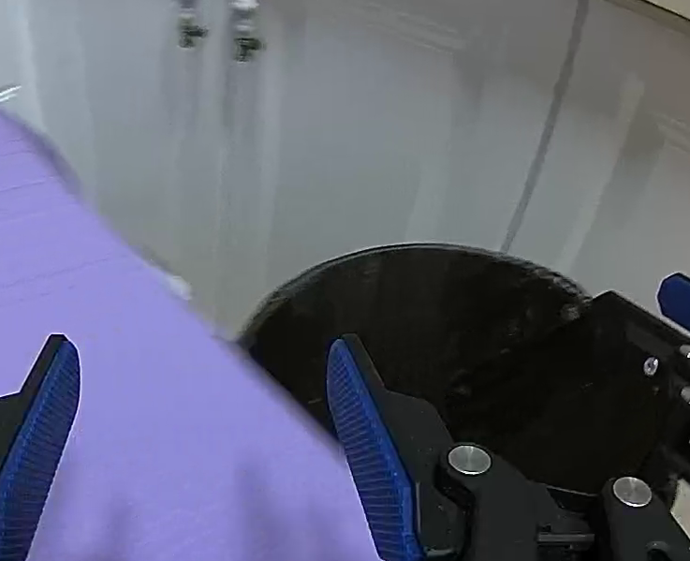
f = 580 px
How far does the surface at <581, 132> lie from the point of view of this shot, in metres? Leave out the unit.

0.455

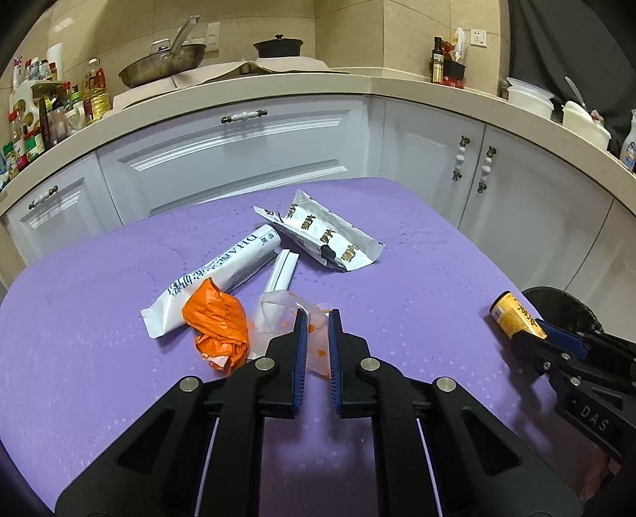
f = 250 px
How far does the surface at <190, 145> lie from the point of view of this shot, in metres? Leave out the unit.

0.510

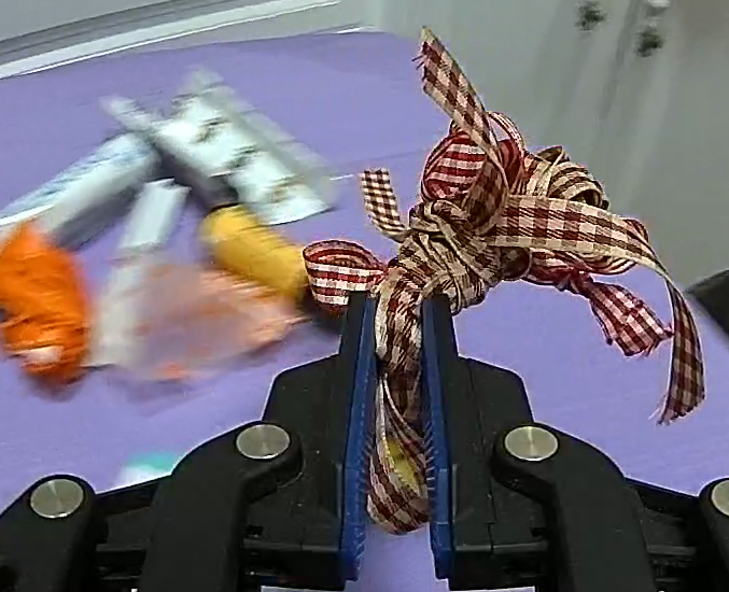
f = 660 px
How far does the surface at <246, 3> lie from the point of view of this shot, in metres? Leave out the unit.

0.792

